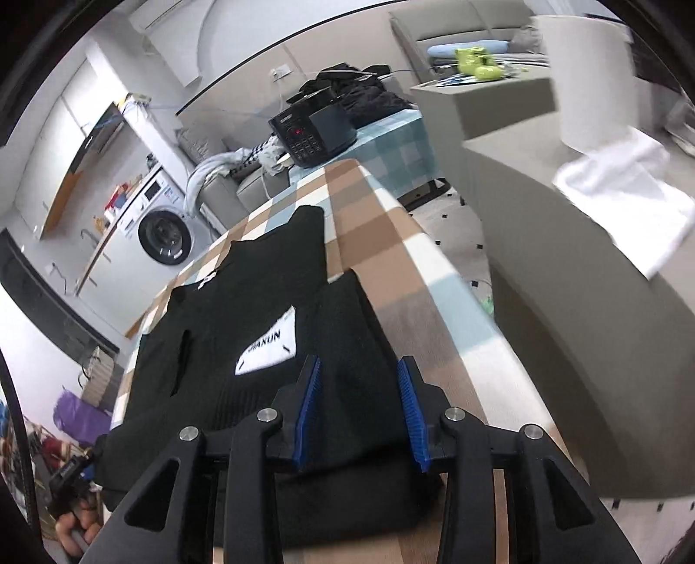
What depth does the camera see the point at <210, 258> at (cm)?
50.0
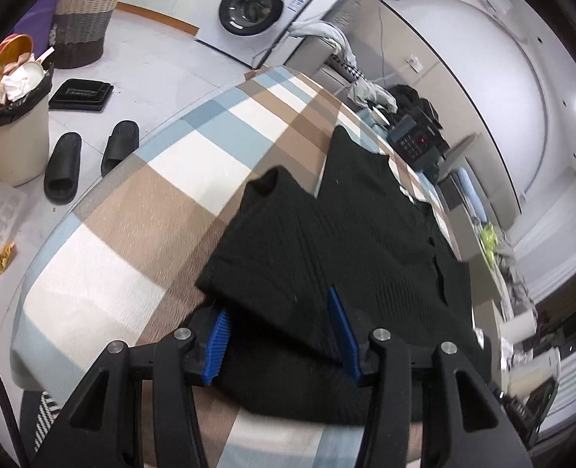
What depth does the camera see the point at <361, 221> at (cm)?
23.8
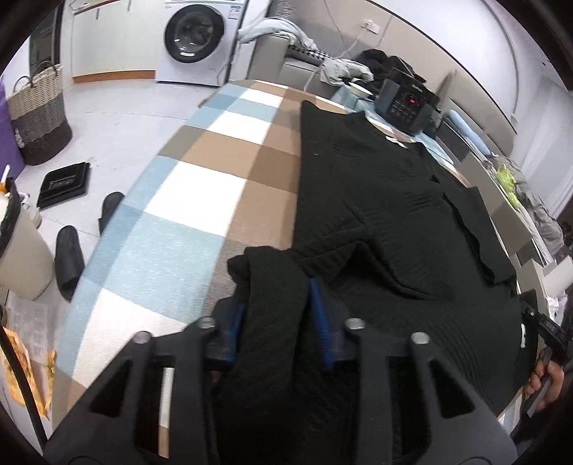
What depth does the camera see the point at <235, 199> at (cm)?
16.6
